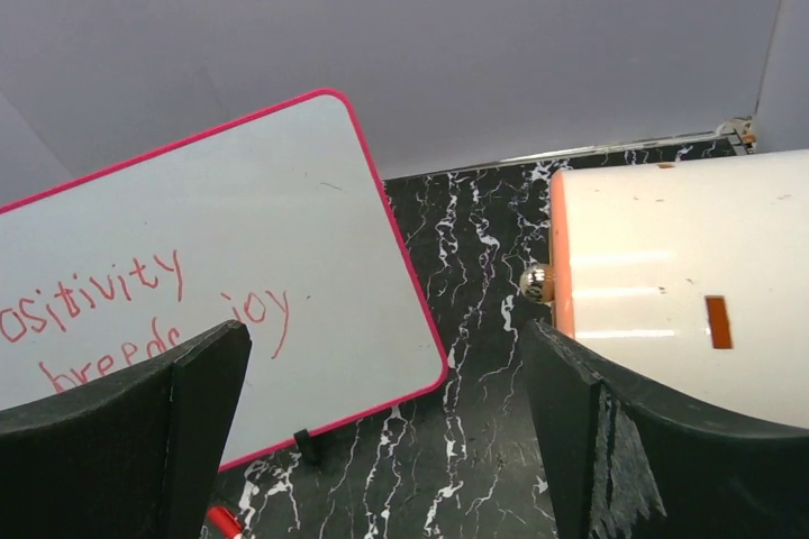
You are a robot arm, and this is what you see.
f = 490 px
tool tip to the whiteboard @ (234, 227) along axis - 23.9 cm
